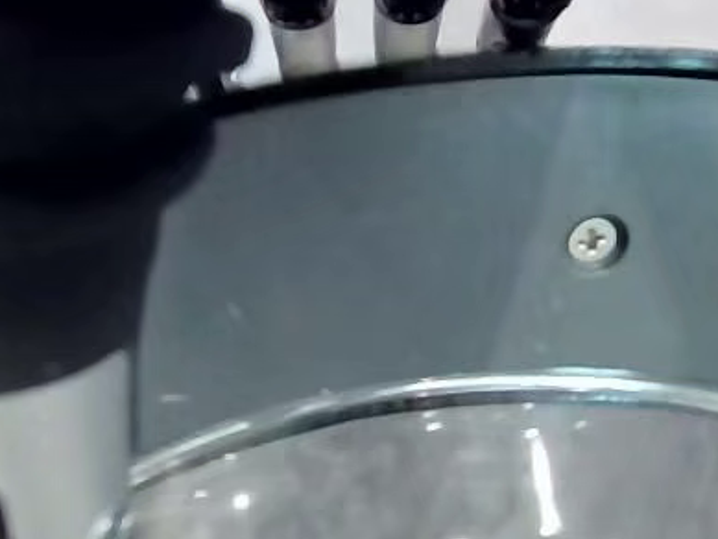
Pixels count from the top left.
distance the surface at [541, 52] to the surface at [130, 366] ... 3.1 inches
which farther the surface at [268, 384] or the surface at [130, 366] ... the surface at [268, 384]
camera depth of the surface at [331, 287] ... 4.6 inches
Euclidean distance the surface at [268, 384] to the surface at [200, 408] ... 0.7 inches
